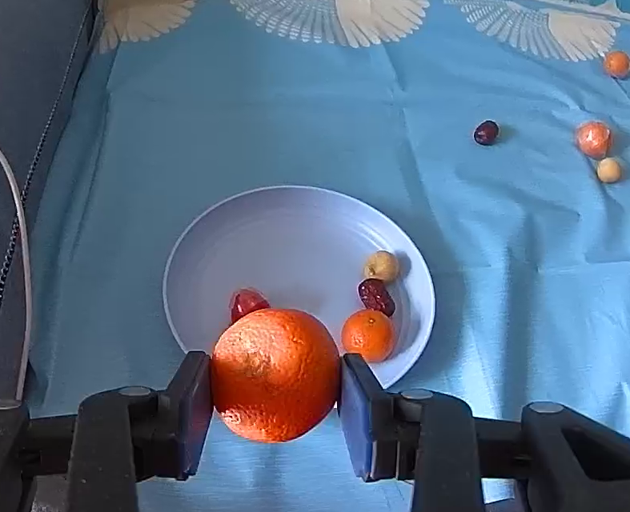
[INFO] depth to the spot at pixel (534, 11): 76.4 centimeters
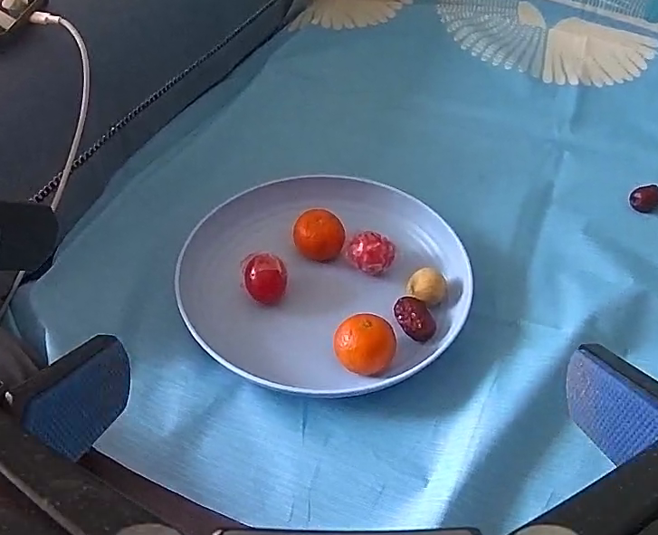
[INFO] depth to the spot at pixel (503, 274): 48.2 centimeters
